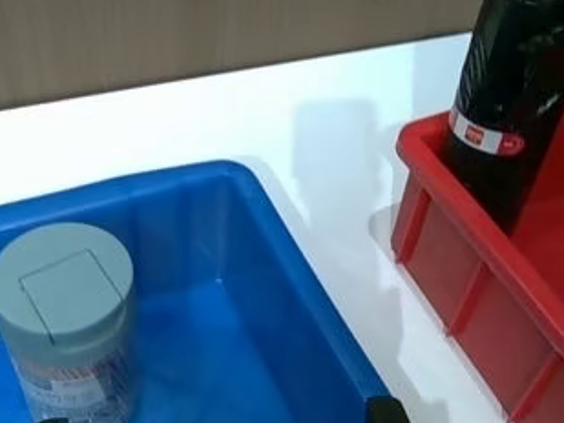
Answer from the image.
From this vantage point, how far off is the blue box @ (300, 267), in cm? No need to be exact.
27 centimetres
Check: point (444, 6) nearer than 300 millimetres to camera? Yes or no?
no
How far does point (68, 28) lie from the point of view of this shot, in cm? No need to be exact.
41 centimetres
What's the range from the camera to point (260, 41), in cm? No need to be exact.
48 centimetres
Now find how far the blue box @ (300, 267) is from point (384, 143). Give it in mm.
193 millimetres
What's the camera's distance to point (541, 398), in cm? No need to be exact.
30 centimetres
